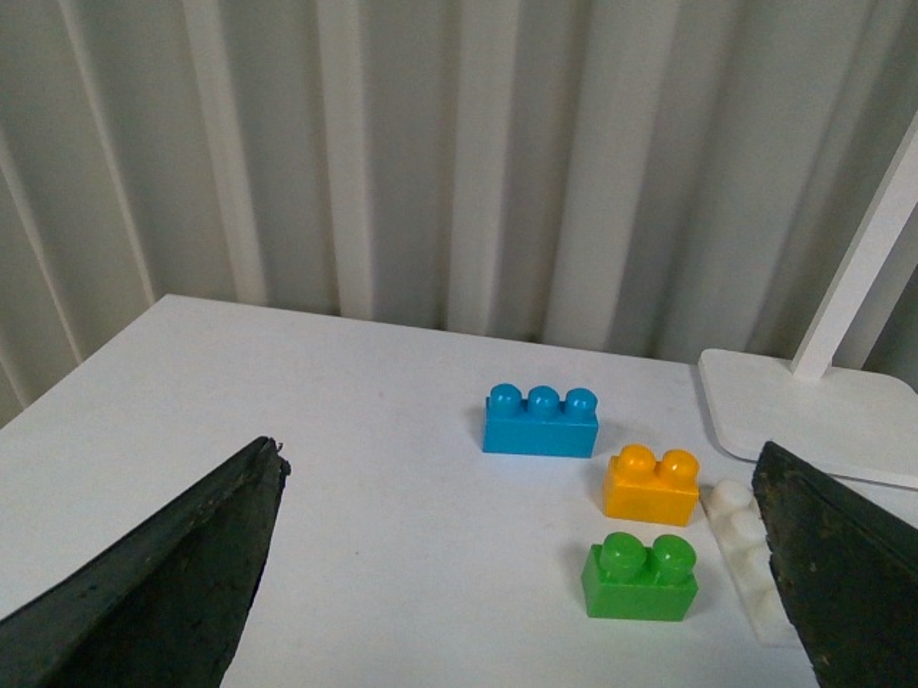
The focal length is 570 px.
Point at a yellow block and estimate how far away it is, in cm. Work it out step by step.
Position in the image: (653, 483)
Endpoints: (605, 479), (699, 490)
Span in the image = √((699 − 605)² + (490 − 479)²) = 95 px
Real span ≈ 7.0 cm
Depth = focal length × real span ÷ span in the image = 570 × 7.0 ÷ 95 = 42.0 cm
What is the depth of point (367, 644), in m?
0.358
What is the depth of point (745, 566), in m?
0.412
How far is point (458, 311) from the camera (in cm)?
72.8
